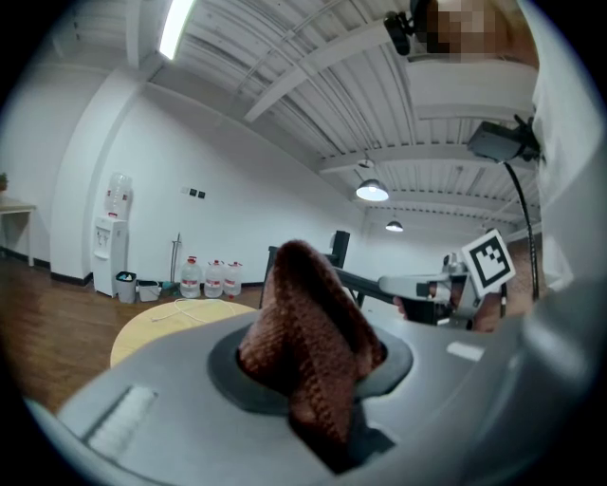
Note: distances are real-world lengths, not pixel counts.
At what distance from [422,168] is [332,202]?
2267 millimetres

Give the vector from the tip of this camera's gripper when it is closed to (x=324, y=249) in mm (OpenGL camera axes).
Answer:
(526, -274, -3681)

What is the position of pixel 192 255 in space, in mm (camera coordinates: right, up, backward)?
(-1540, -260, -1658)

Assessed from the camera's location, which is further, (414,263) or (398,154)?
(414,263)

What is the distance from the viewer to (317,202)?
3.32m

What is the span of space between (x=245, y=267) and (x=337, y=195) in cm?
298.0

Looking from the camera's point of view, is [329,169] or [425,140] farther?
[329,169]

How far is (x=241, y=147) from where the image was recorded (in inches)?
75.41

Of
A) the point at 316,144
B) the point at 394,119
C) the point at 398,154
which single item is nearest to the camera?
the point at 394,119

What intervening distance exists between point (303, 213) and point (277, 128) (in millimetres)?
1730

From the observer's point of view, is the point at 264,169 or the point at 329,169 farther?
the point at 329,169

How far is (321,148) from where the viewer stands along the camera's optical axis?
2720mm

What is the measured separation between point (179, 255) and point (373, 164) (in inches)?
123.14

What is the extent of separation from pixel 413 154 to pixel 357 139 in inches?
39.98

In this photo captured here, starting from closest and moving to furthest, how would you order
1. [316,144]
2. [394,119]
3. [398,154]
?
[394,119], [398,154], [316,144]

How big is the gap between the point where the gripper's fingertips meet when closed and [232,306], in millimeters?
565

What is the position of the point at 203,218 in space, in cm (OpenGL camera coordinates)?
(-139.2, 24.8, -172.6)

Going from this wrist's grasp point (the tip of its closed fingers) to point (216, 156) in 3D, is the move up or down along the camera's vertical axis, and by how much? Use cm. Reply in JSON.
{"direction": "up", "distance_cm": 119.5}

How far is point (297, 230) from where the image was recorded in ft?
9.88

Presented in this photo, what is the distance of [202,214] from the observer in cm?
170.6

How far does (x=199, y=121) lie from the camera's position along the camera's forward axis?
1362mm

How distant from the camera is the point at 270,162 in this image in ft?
7.67

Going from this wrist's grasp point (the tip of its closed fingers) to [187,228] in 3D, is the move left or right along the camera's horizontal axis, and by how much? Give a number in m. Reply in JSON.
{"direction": "left", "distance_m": 1.553}

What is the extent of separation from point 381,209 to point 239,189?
392.1 cm

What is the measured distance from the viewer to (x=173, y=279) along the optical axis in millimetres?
1489

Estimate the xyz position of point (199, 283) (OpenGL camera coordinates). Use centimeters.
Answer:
(-149.7, -66.3, -172.5)

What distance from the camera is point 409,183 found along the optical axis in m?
2.95
